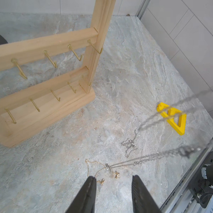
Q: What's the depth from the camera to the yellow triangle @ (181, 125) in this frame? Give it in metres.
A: 0.418 m
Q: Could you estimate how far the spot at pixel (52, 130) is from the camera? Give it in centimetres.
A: 29.9 cm
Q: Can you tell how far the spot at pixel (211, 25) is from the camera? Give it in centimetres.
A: 47.7 cm
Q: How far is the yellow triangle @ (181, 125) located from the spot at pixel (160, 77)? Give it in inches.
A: 8.5 in
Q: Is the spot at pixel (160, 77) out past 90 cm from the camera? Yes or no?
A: No
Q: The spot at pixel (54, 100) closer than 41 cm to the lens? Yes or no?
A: Yes
